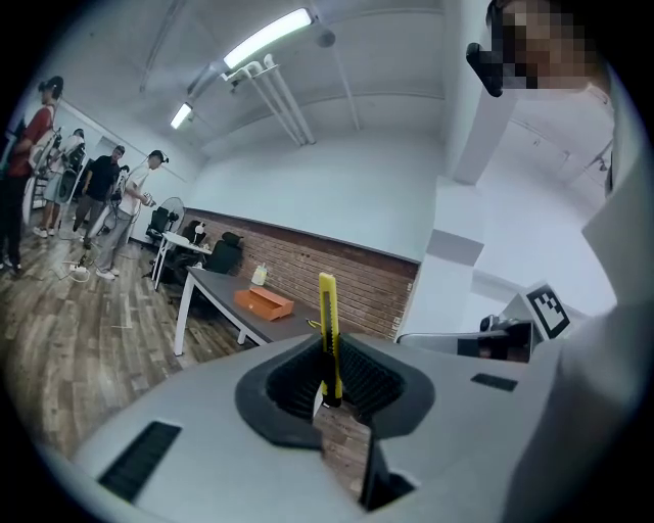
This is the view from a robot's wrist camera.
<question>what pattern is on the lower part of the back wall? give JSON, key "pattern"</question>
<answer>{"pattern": "brick"}</answer>
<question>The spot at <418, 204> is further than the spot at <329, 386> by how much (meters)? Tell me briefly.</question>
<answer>Approximately 1.13m.</answer>
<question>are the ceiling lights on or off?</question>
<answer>switched on</answer>
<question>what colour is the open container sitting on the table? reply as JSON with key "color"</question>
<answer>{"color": "orange"}</answer>
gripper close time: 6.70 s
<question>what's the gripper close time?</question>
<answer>6.70 s</answer>
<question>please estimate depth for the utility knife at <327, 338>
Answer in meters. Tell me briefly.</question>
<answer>It's about 0.11m away.</answer>
